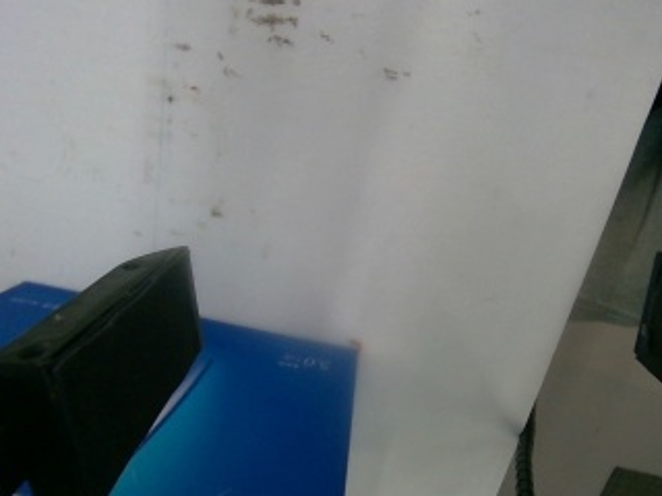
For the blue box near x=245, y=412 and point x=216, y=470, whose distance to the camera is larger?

blue box near x=245, y=412

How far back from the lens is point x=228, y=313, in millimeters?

334

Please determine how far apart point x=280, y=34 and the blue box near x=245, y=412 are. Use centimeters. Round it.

22

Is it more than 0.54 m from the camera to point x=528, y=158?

No.

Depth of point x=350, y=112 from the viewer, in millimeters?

279

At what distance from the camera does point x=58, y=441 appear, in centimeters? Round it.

6

